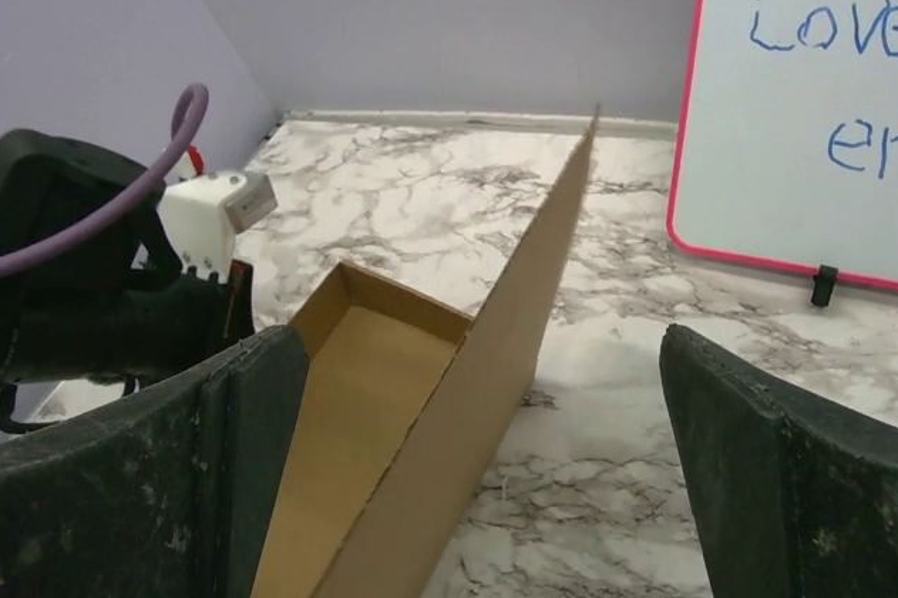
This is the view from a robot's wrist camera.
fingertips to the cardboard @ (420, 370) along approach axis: 19.0 cm
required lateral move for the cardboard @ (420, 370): Left
